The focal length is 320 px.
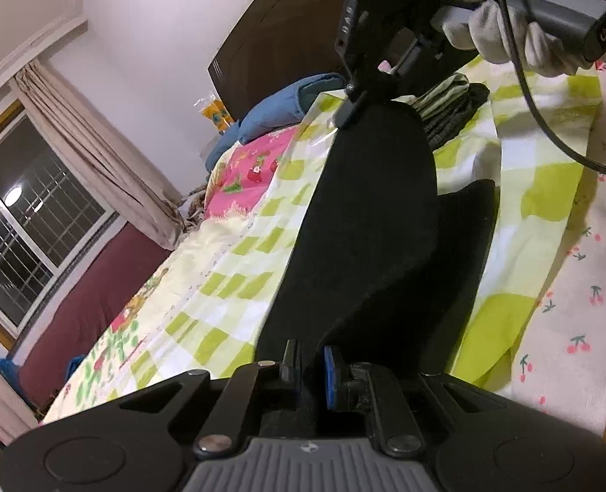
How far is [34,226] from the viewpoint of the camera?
5.931ft

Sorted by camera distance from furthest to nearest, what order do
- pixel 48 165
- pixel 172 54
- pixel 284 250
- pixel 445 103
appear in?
pixel 48 165, pixel 172 54, pixel 284 250, pixel 445 103

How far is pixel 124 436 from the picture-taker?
5.3cm

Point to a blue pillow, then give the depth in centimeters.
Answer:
(281,107), 79.0 centimeters

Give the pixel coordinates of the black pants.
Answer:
[376,215]

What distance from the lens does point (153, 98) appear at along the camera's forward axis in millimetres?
1991

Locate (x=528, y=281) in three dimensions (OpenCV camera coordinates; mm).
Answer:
(117, 16, 137)

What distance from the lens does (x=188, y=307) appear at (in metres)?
0.596

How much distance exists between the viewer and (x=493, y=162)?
0.879 feet

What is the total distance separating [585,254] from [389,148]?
144mm

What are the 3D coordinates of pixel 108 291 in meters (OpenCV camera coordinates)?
(-1.288, 0.272, 1.834)

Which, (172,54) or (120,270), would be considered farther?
(120,270)

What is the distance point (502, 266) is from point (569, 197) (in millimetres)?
65

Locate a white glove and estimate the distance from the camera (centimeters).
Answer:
(489,32), 13.5 centimeters

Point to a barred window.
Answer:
[21,233]

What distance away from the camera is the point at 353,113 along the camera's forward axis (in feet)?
0.761

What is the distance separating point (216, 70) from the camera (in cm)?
133.0

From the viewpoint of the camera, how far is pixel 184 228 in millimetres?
2101

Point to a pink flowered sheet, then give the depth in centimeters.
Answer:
(250, 172), 87.0 centimeters

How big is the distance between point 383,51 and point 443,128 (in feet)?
0.782

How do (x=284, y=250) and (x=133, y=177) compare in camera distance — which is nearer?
(x=284, y=250)

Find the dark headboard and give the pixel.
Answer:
[281,38]

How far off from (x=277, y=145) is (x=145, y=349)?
59.1cm
